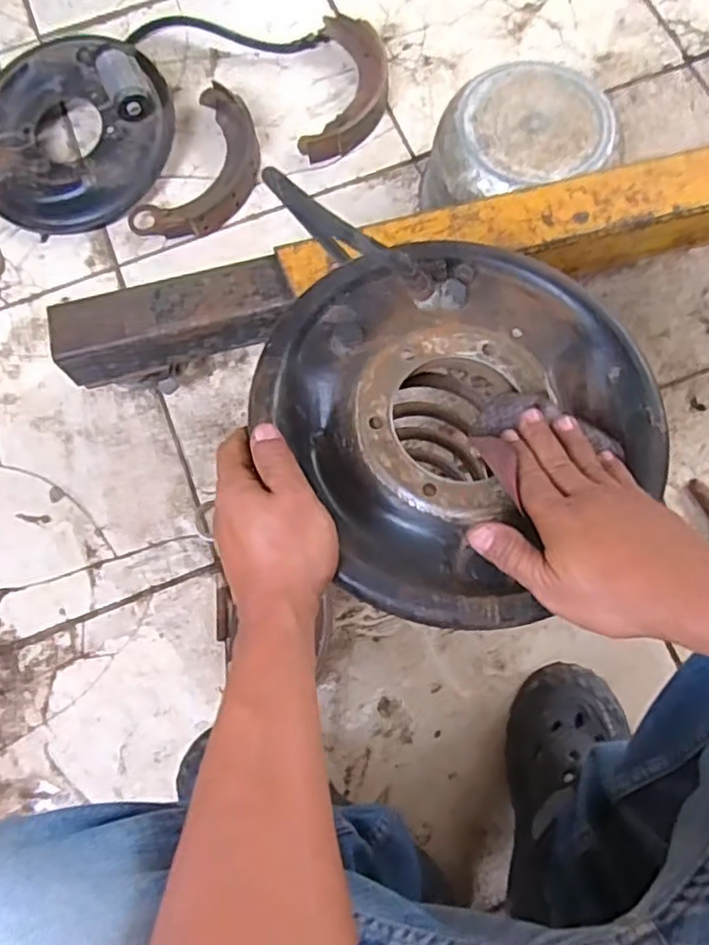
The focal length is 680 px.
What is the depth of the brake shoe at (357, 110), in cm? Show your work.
Edges: (345, 15), (314, 164)
Real size parallel to the image plane ~ 20.7 cm
Size in pixels = sqrt((345 - 314)**2 + (164 - 15)**2) = 152 px
Distance = focal length * real size / size in pixels = 680 * 20.7 / 152 = 92.6 cm
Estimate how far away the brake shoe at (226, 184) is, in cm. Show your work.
Edges: (228, 89), (139, 236)
Real size parallel to the image plane ~ 22.6 cm
Size in pixels = sqrt((228 - 139)**2 + (236 - 89)**2) = 172 px
Distance = focal length * real size / size in pixels = 680 * 22.6 / 172 = 89.3 cm
